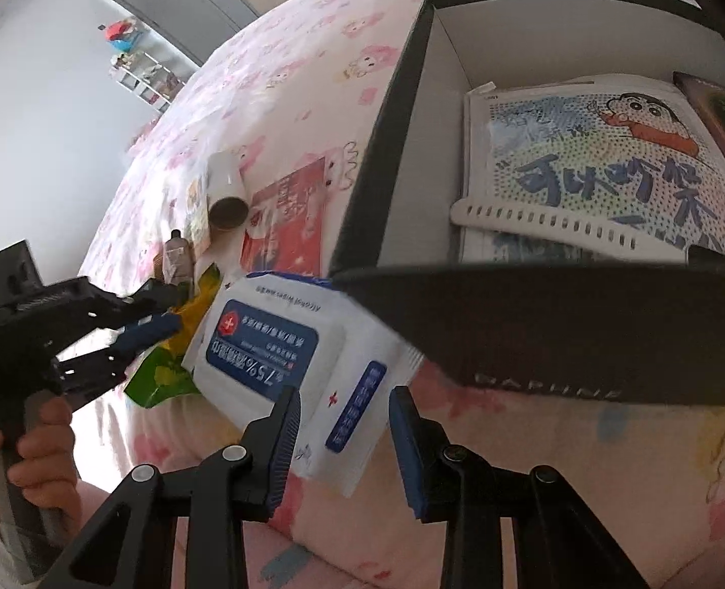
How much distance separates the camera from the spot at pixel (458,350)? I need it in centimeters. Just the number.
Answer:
9.0
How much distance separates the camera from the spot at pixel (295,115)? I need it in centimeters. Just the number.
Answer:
30.7
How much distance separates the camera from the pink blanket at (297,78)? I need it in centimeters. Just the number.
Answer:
36.0
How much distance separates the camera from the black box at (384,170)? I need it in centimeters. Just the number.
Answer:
8.2
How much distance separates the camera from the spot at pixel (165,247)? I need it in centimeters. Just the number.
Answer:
29.8
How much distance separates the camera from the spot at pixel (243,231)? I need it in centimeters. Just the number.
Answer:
25.6
